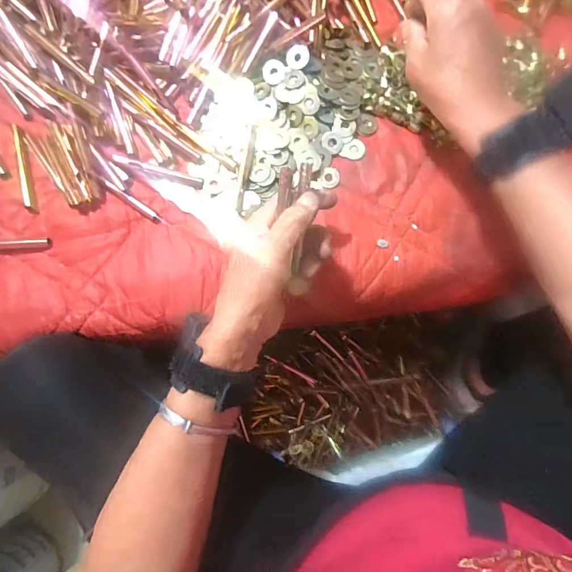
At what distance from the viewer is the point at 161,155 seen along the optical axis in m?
0.39

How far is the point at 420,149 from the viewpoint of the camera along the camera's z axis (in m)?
0.40

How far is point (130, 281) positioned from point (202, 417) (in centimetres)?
15.9

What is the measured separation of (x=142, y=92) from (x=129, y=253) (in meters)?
0.16

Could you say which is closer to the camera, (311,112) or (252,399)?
(311,112)

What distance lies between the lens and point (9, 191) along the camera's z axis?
390 mm

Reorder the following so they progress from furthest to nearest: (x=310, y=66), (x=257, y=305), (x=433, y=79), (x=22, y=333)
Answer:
1. (x=310, y=66)
2. (x=22, y=333)
3. (x=433, y=79)
4. (x=257, y=305)

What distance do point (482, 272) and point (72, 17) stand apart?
466mm

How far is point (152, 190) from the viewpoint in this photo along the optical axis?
1.291 ft

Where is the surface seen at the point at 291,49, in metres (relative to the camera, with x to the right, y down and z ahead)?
(0.006, -0.234, 0.392)

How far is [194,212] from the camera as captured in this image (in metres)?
0.39

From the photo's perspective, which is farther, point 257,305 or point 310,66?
point 310,66

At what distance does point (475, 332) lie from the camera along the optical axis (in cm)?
71.7

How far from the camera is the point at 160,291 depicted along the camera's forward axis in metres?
0.37

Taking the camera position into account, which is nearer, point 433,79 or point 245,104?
point 433,79

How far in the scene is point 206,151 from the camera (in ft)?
1.30

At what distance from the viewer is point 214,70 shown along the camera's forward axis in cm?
40.2

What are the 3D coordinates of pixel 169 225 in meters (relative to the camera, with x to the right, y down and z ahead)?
(-0.114, -0.059, 0.388)

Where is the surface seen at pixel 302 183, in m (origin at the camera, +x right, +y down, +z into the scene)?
(0.014, -0.083, 0.321)

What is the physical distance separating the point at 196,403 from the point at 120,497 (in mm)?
88

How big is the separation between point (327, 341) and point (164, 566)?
16.27 inches

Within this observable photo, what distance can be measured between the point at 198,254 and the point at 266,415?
0.41m

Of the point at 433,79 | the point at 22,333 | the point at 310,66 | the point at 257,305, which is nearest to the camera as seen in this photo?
the point at 257,305
